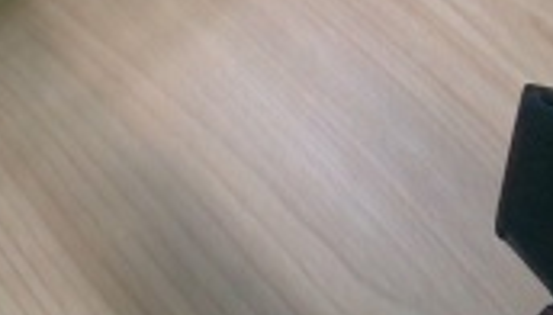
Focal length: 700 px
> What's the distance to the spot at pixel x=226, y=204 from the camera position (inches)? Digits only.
7.9
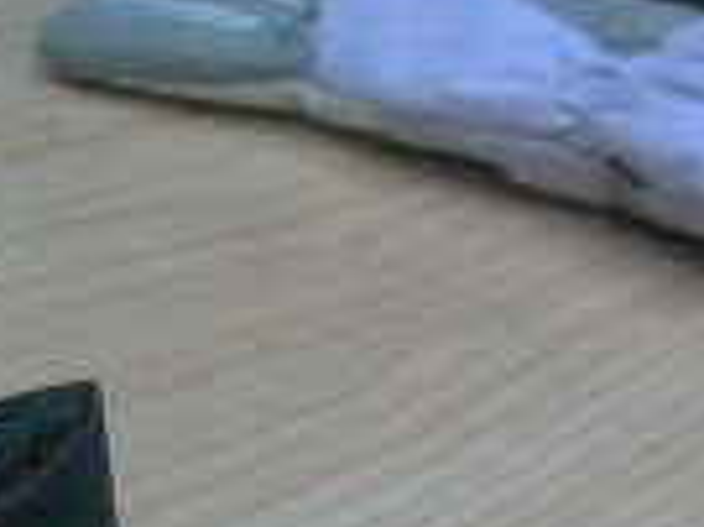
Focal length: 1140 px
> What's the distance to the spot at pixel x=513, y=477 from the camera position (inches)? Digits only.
7.7
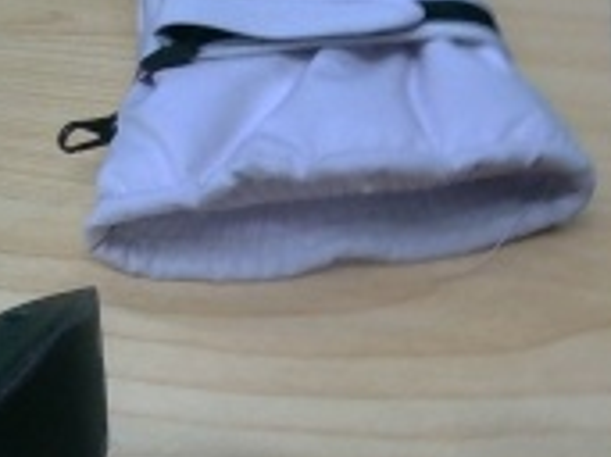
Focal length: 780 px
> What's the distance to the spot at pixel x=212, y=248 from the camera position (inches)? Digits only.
7.2
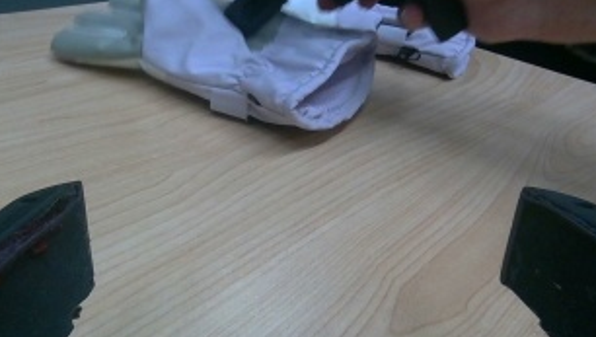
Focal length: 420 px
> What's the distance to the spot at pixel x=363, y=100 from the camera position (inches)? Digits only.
11.8
